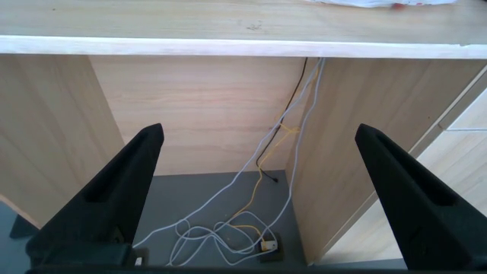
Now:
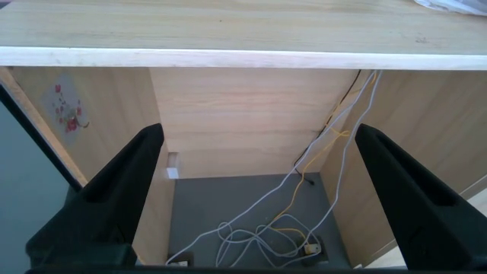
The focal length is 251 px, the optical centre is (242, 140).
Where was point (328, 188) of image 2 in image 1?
[290, 185]
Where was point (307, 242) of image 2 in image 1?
[262, 239]
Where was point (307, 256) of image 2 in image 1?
[263, 252]
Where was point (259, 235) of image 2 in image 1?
[217, 232]
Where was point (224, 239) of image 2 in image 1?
[180, 235]
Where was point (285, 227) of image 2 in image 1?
[243, 224]
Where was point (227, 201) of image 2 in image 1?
[188, 198]
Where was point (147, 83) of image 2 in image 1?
[87, 79]
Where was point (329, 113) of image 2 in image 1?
[283, 110]
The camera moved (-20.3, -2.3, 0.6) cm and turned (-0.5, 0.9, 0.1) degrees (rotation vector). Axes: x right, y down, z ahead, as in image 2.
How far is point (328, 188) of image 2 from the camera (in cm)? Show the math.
Match in image 1: (290, 185)
Lens distortion: small
Without the rotation = (290, 185) rotated by (0.5, -0.9, -0.1) degrees = (286, 183)
Disparity in x = 286 - 328 = -42 px
Pixels from centre = 286 - 242 = 44 px
Depth = (focal length · move right - pixels from centre · move ahead) / disparity = (251 · (-20.3) - 44 · 0.6) / (-42) = (-5095.3 - 26.4) / (-42) = -5121.7 / (-42) = 121.9 cm
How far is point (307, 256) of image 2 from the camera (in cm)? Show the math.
Match in image 1: (263, 252)
Lens distortion: small
Without the rotation = (263, 252) rotated by (0.5, -0.9, -0.1) degrees = (259, 249)
Disparity in x = 259 - 307 = -48 px
Pixels from centre = 259 - 242 = 17 px
Depth = (focal length · move right - pixels from centre · move ahead) / disparity = (251 · (-20.3) - 17 · 0.6) / (-48) = (-5095.3 - 10.2) / (-48) = -5105.5 / (-48) = 106.4 cm
